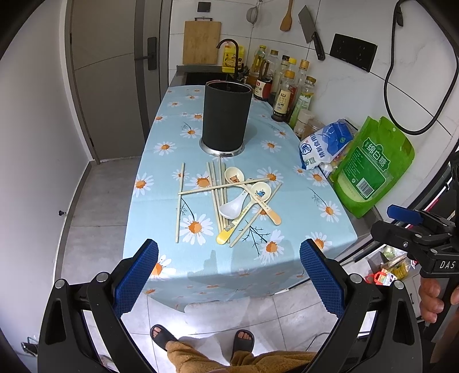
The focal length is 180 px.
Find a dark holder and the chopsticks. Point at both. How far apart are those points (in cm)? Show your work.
Dark holder: pixel (225, 116), depth ≈ 35.4 cm
Chopsticks: pixel (217, 198), depth ≈ 33.9 cm
Difference across the image ≈ 17.3 cm
Depth difference = 35.4 - 33.9 = 1.5 cm
Distance = √(difference across the image² + depth difference²) = √(17.3² + 1.5²) = 17.4 cm
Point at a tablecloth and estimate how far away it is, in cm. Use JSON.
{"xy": [301, 195], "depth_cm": 37.7}
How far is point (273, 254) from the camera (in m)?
0.279
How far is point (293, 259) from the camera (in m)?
0.278
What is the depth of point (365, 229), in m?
0.333
